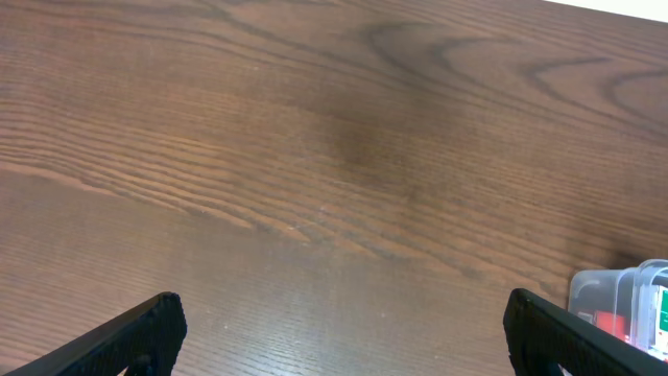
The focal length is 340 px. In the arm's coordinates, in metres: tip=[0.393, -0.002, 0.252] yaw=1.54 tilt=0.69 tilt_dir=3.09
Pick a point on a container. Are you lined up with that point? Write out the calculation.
Container: pixel (618, 299)
Spot straight below the gripper: (330, 279)
Error right in the picture ≈ 0.255 m
Error up in the picture ≈ -0.014 m
Picture right, in the arm's axes = (cos(yaw), sin(yaw)) = (cos(1.54), sin(1.54)) = (0.031, 1.000)
Picture up, in the arm's axes = (-sin(yaw), cos(yaw)) = (-1.000, 0.031)
Move = error right × picture right + error up × picture up = 0.255 × (0.031, 1.000) + (-0.014) × (-1.000, 0.031) = (0.022, 0.255) m
New position = tip + move = (0.393, -0.002) + (0.022, 0.255) = (0.415, 0.253) m
Distance to move = √(0.022² + 0.255²) = 0.256 m
Lined up (within 0.02 m)? 0.256 ≥ 0.02, so no
